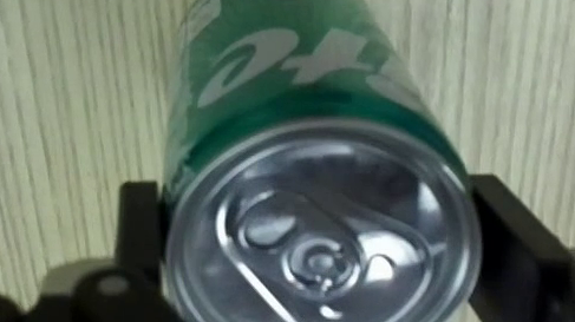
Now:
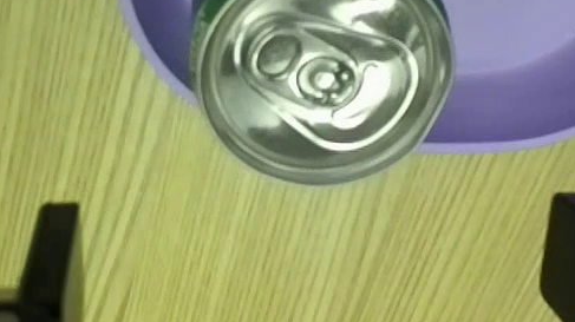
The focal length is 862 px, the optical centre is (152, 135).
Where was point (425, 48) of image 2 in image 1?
moved
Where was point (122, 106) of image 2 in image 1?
out of view
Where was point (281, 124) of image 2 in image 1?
moved
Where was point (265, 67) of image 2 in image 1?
moved
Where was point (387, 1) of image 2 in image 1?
moved
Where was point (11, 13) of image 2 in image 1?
out of view
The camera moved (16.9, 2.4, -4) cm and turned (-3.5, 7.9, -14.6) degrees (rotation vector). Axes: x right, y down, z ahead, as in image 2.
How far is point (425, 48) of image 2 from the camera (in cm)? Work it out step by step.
In image 1: it moved, so can't triangulate
Estimated depth: about 17.9 cm
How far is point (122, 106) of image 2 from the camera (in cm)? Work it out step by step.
In image 1: out of view, so can't triangulate
Estimated depth: about 30.7 cm
